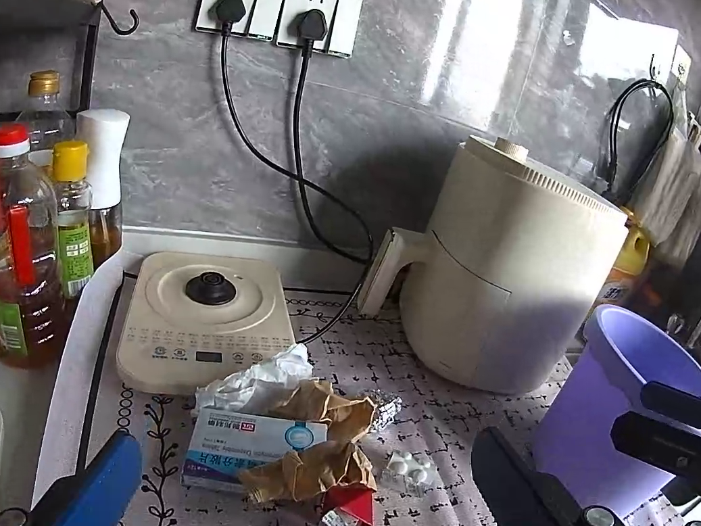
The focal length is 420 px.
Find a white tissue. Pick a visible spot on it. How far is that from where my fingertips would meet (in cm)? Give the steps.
Where the fingertips would meet: at (302, 425), depth ≈ 13.1 cm
White tissue: at (250, 391), depth ≈ 32.8 cm
Forward = object depth − fingertip depth = 32.8 − 13.1 = 19.7 cm
Right of the fingertips ≈ -4.2 cm
Down from the fingertips ≈ 2.5 cm
Straight-line distance = √(forward² + right² + down²) = √(19.7² + (-4.2)² + 2.5²) = 20.3 cm
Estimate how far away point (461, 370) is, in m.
0.435
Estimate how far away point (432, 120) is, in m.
0.477
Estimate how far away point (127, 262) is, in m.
0.490
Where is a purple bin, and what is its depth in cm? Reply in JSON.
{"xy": [641, 351], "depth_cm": 35.7}
